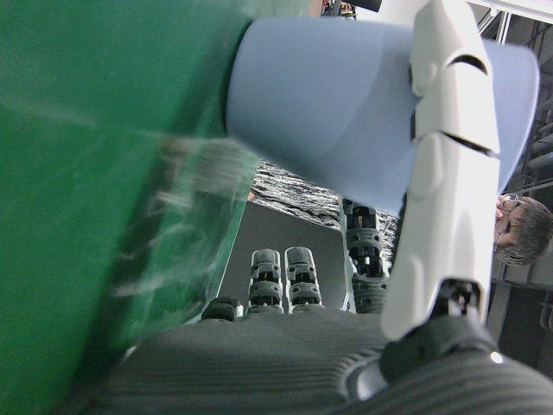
more remote of the spot at (465, 305) and the spot at (446, 28) ... The spot at (446, 28).
camera-to-spot at (327, 380) distance ... 3.1 in.
depth at the spot at (440, 225) ... 2.9 in.
the spot at (69, 79) distance from lens ... 2.5 in.
